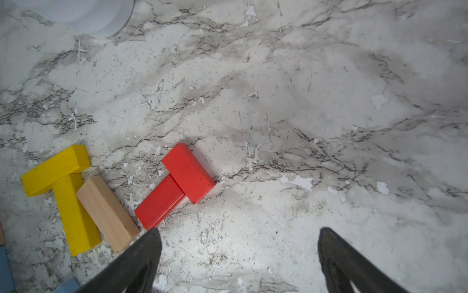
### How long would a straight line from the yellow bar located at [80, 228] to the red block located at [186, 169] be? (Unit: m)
Straight line: 0.156 meters.

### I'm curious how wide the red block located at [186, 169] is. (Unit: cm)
Looks like 3.3 centimeters.

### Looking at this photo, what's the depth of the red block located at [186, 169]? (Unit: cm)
The camera is 18.1 centimeters from the red block located at [186, 169].

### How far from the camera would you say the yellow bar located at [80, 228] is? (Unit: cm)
Roughly 20.2 centimeters from the viewpoint.

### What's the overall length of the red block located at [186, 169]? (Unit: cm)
I'd say 6.0 centimeters.

